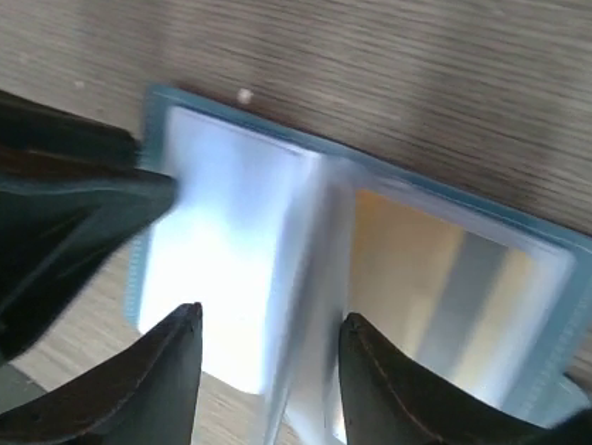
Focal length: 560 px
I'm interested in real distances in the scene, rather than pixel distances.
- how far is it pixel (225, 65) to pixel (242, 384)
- 120 millimetres
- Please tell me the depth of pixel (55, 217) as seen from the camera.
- 154 millimetres
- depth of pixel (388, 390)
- 88 millimetres
